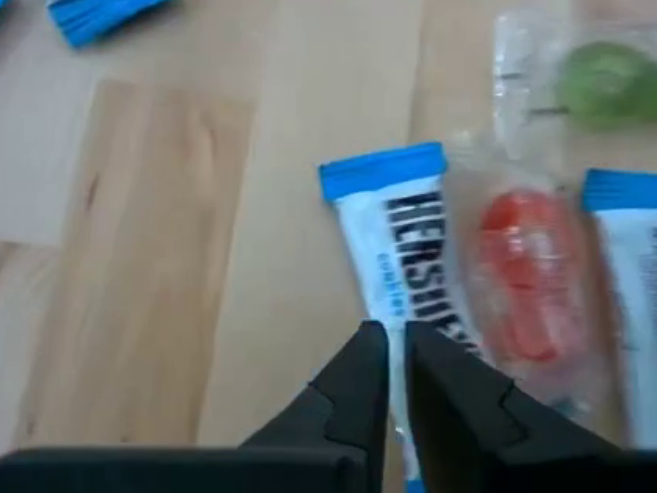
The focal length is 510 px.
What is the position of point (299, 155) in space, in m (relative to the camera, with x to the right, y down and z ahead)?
(-0.008, -0.025, 0.141)

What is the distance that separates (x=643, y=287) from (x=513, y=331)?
1.50 inches

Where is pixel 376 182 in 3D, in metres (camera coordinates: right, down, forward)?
(0.012, -0.016, 0.130)

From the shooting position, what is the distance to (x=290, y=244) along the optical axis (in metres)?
0.136

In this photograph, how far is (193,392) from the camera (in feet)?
0.421

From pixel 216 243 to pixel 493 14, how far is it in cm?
10.7

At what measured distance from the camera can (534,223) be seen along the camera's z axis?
0.128 metres

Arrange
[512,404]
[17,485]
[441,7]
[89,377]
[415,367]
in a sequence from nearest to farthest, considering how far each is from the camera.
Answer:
[17,485] < [512,404] < [415,367] < [89,377] < [441,7]

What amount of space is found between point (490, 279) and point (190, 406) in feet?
0.277

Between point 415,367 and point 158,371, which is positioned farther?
point 158,371

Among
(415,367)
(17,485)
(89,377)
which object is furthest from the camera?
(89,377)

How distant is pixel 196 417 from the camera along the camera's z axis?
0.418 feet

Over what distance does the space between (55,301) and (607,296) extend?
0.477 feet

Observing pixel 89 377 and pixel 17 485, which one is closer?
pixel 17 485

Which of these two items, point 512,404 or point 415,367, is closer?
point 512,404

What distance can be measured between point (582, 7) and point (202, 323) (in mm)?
148

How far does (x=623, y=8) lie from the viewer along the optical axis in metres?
0.155

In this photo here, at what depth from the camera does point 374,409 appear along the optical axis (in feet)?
0.219

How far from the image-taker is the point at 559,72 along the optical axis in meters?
0.149

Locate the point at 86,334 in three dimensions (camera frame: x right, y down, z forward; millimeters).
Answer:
(-61, 22, 130)

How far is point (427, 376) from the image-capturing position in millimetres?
81

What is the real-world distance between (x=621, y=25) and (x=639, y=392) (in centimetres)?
11.1

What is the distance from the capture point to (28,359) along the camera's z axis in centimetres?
12.8
